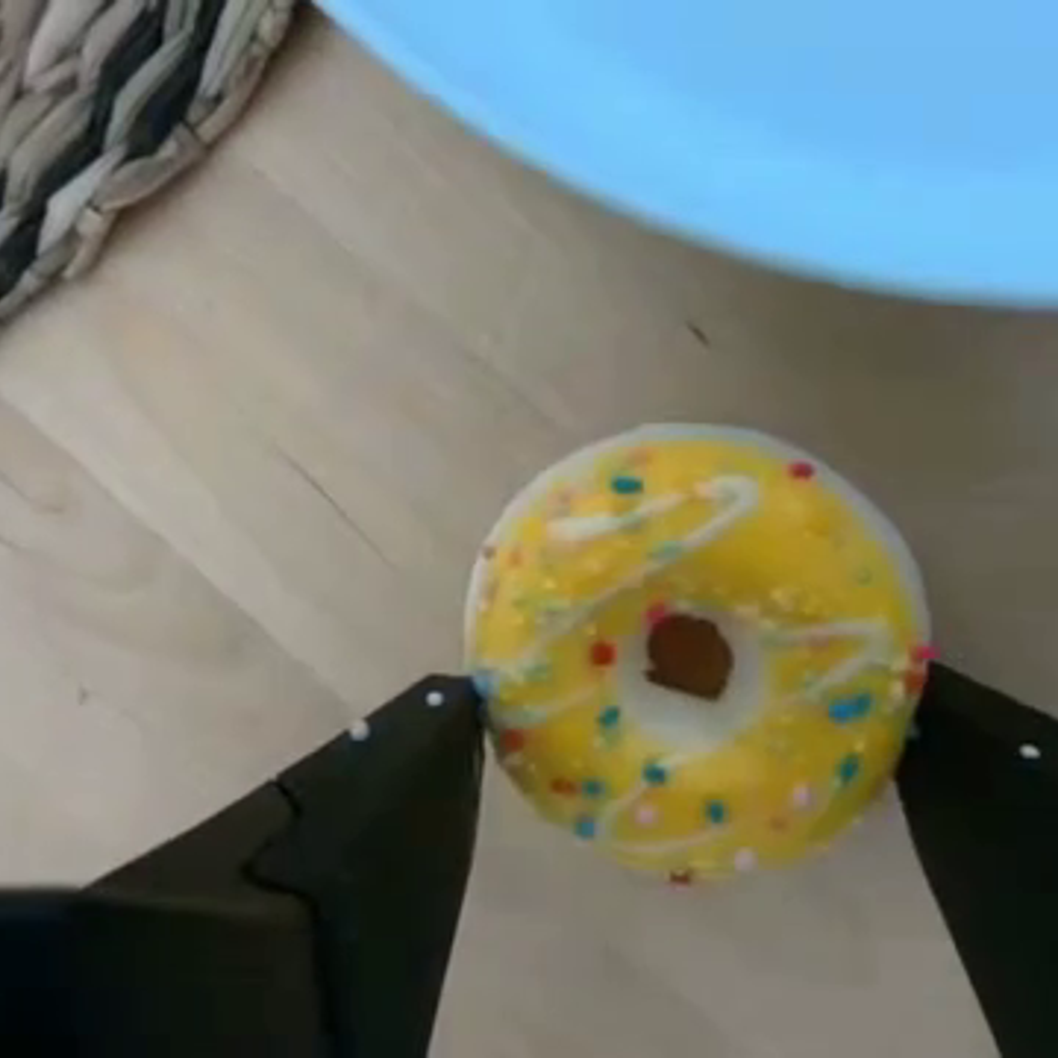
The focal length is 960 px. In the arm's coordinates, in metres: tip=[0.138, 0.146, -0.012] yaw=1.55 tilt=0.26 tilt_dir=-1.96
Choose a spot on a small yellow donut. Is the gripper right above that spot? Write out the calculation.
Small yellow donut: at (700, 648)
Spot straight below the gripper: (697, 707)
Offset right in the image ≈ 0.002 m
Offset up in the image ≈ 0.011 m
Image right, in the arm's axes = (cos(yaw), sin(yaw)) = (cos(1.55), sin(1.55)) = (0.021, 1.000)
Image up, in the arm's axes = (-sin(yaw), cos(yaw)) = (-1.000, 0.021)
Move = offset right · image right + offset up · image up = 0.002 · (0.021, 1.000) + 0.011 · (-1.000, 0.021) = (-0.011, 0.002) m
New position = tip + move = (0.138, 0.146) + (-0.011, 0.002) = (0.127, 0.148) m
Length of the move = √((-0.011)² + 0.002²) = 0.011 m
Lined up (within 0.02 m)? 0.011 < 0.02, so yes
